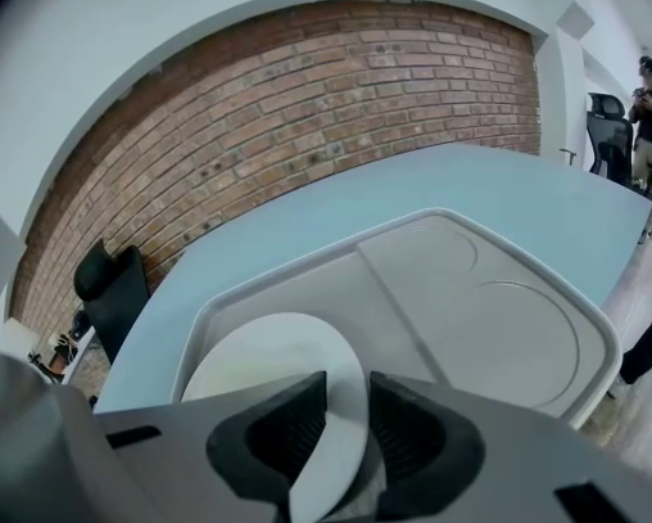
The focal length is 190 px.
Tell me the distance from the camera to point (443, 189). Reply in plain English.
Answer: The distance from the camera to point (443, 189) is 12.9 inches.
How far back is point (294, 213) relative to the plate at (268, 359), as seen by the camera? Reply in plain English.
Answer: Point (294, 213) sits deeper in the scene than the plate at (268, 359), by 14.1 inches.
Need the closer of the tray at (502, 333) and point (204, 391) to the camera. Reply in plain English.
Answer: Of the tray at (502, 333) and point (204, 391), the shallower in depth is the tray at (502, 333).
